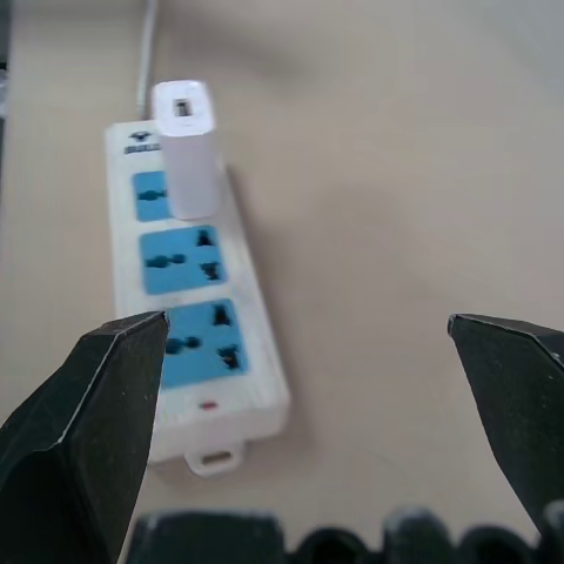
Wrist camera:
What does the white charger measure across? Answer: My estimate is 0.022 m.
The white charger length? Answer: 0.060 m end to end.
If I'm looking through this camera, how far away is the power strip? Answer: Looks like 0.188 m.
